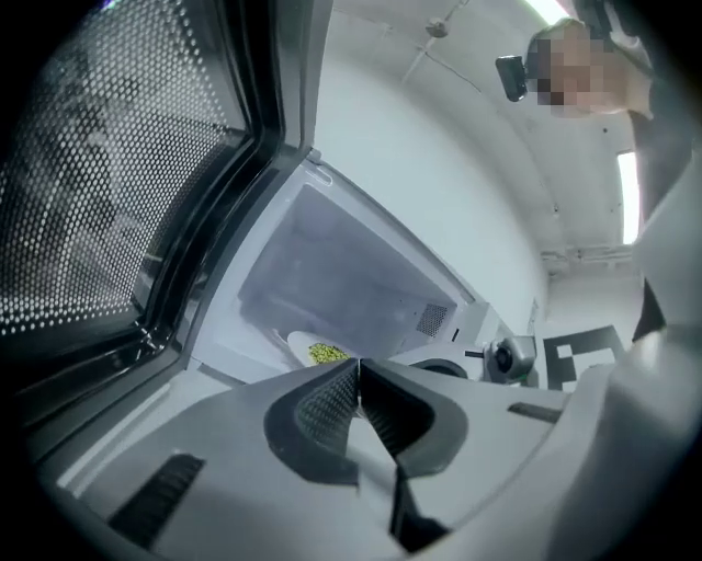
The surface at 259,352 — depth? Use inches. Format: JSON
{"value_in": 6.2}
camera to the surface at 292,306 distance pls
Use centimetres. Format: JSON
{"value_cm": 40.3}
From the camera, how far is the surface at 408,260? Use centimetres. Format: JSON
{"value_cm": 19.7}
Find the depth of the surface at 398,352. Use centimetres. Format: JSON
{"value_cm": 30.1}
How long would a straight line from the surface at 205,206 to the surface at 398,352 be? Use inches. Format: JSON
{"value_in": 13.4}
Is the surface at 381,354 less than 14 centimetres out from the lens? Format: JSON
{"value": false}
